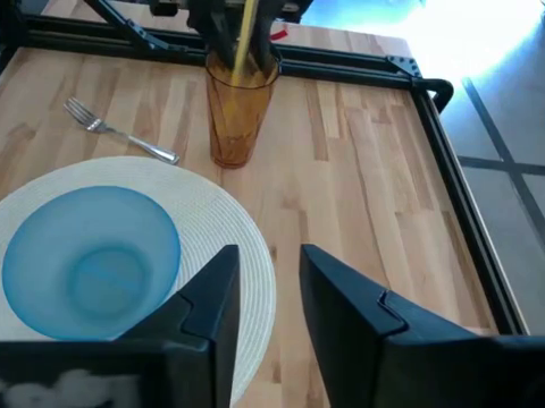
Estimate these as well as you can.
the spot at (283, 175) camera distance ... 22 inches
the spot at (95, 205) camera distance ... 16 inches
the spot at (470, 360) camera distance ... 2 inches
